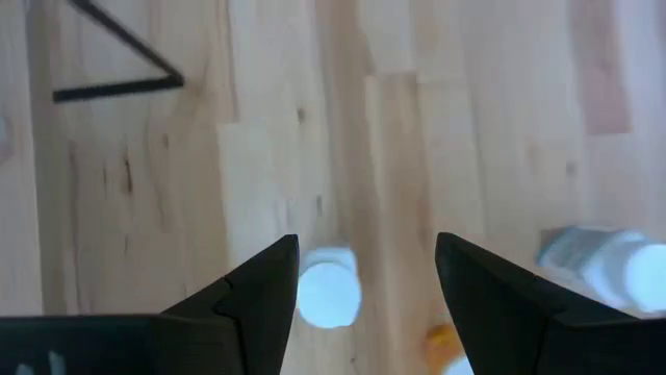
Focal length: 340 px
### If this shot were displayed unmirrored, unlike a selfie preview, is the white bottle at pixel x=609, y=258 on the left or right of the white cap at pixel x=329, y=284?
right

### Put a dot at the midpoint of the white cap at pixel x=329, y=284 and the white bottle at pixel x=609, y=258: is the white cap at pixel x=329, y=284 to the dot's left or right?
left

